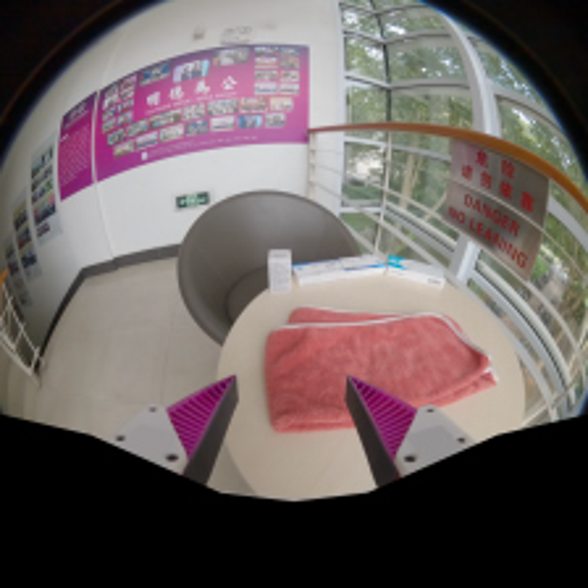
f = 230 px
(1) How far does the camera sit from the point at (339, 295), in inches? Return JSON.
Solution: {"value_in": 18.0}
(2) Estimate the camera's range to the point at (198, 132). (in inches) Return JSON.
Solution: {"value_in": 61.1}
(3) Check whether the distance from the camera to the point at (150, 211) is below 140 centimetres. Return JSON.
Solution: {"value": false}
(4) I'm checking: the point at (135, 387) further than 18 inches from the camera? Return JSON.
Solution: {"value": true}
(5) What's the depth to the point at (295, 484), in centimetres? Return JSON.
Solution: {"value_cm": 18.3}
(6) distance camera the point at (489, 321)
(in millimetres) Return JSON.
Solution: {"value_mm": 381}
